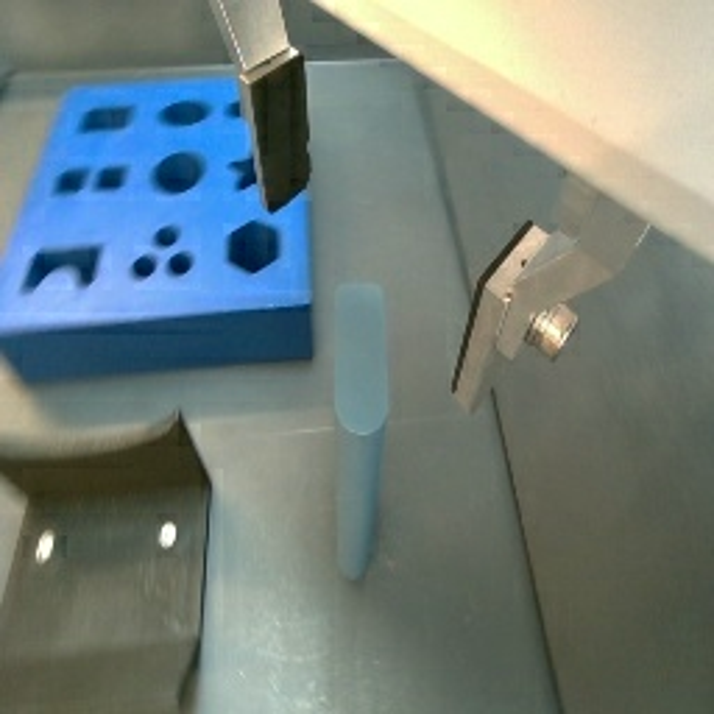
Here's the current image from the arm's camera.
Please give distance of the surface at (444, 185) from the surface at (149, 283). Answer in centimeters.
28.5 cm

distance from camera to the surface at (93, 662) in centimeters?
23.9 cm

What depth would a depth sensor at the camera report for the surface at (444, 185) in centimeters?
43.6 cm

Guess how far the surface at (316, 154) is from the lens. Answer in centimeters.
45.9 cm

